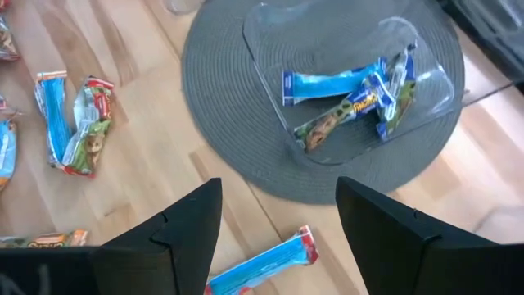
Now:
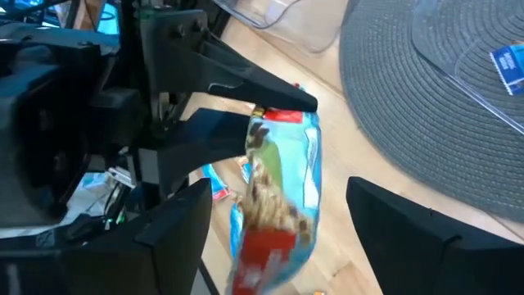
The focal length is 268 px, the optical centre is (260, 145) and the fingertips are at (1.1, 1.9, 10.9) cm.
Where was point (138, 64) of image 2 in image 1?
out of view
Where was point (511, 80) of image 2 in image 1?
[286, 95]
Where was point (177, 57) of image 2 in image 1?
out of view
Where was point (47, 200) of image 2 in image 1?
out of view
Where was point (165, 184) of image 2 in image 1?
out of view
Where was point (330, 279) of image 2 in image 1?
[100, 219]
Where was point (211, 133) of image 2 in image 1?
out of view
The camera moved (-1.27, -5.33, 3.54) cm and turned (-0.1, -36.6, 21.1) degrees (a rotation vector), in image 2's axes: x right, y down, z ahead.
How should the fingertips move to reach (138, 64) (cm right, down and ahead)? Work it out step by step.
Match in image 1: out of view, so can't triangulate
Estimated depth ≈ 12.4 cm
Right of the camera = (x - centre x) × depth / focal length = (138 - 260) × 12.4 / 268 = -5.6 cm
Down from the camera = (y - centre y) × depth / focal length = (64 - 145) × 12.4 / 268 = -3.7 cm
From the fingertips = (right, down, depth) - fingertips = (-5.6, -3.7, 12.4) - (1.1, 1.9, 10.9) = (-6.7, -5.6, 1.5) cm
Between the fingers? no
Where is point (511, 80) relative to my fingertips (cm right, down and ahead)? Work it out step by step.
Match in image 1: (286, 95)
Lens distortion: small
Corrected for the turn = (286, 95) rotated by (0.1, 36.6, -21.1) degrees = (466, 33)
Disparity in y = 33 - 80 = -47 px
Pixels from centre = 33 - 145 = -112 px
Depth = (focal length × move down - pixels from centre × move ahead) / disparity = (268 × (-5.33) - (-112) × 3.54) / (-47) = (-1428.44 - (-396.48)) / (-47) = -1031.96 / (-47) = 22.0 cm
Right of the camera ≈ 20.9 cm
Down from the camera ≈ -5.4 cm
From the fingertips = (right, down, depth) - fingertips = (20.9, -5.4, 22.0) - (1.1, 1.9, 10.9) = (19.8, -7.3, 11.1) cm
Between the fingers? no
